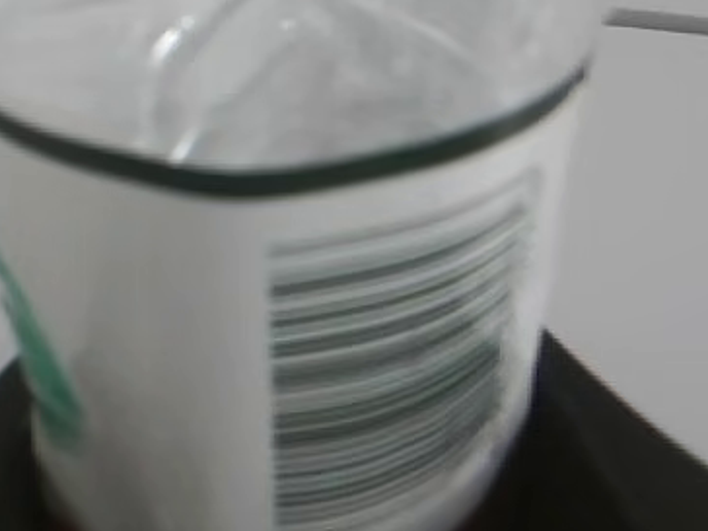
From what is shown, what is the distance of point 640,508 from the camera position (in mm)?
77

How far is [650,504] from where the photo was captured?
7.8 centimetres

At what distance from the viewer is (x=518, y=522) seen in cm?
9.9

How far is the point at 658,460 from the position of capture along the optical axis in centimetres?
8.5

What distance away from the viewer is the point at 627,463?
8.4 centimetres

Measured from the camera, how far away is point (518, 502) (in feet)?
0.324

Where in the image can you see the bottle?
(273, 304)

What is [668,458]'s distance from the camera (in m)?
0.086
